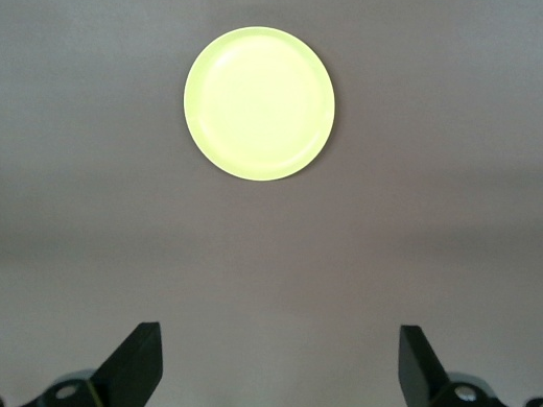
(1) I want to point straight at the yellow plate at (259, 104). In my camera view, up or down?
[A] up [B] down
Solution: [A] up
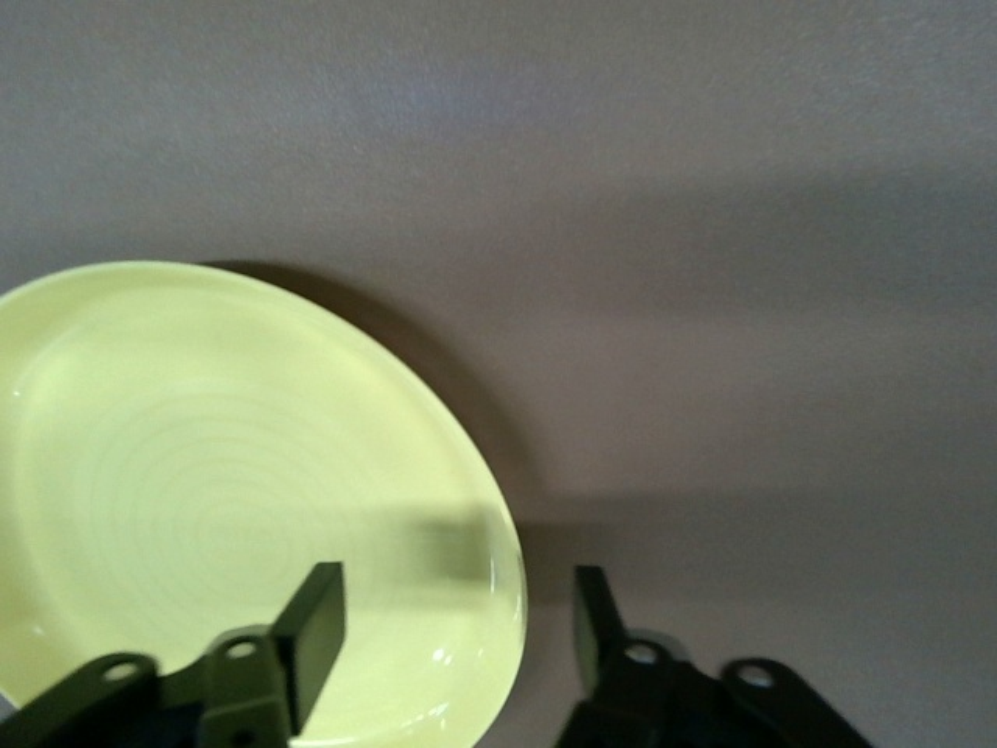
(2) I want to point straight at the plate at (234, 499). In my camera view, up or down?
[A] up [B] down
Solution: [A] up
